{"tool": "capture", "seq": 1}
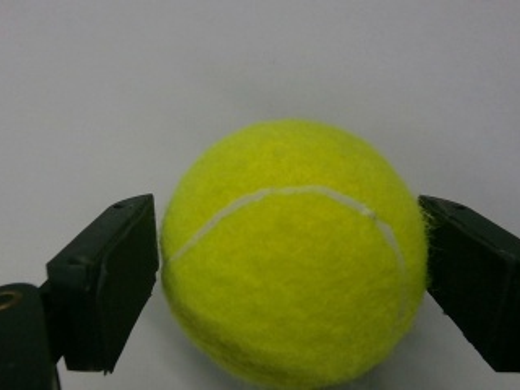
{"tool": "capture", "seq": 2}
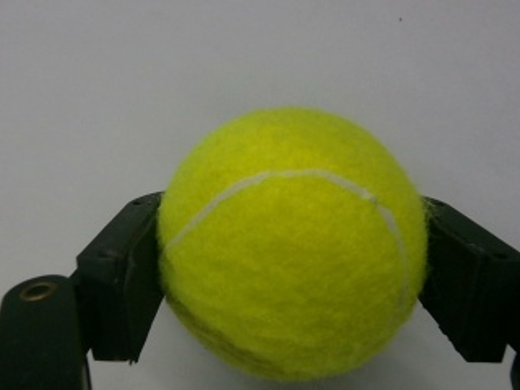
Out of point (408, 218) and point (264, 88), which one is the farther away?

Point (264, 88).

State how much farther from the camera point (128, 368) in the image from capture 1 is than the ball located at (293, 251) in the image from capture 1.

About 5.8cm.

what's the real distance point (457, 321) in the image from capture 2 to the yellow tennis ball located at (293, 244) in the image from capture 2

About 4.5cm.

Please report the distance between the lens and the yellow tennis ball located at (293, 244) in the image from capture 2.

About 5.1cm.

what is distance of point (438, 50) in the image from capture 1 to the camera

About 15.8cm.

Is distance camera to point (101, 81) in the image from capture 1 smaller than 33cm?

Yes.

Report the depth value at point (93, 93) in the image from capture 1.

About 15.8cm.

